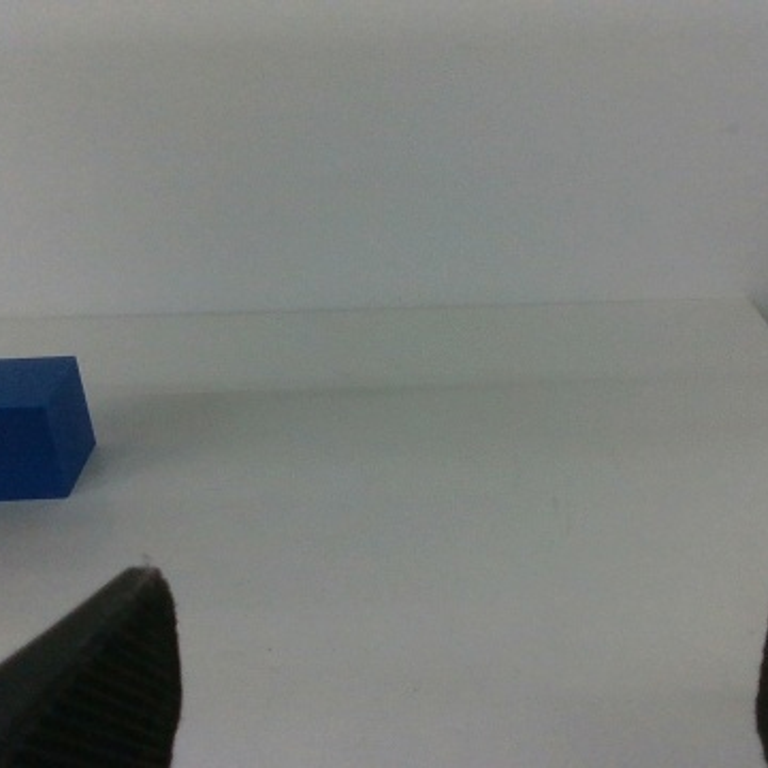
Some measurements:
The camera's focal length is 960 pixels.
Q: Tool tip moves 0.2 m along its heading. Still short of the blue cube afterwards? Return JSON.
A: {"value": true}
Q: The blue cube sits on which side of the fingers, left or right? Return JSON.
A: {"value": "left"}
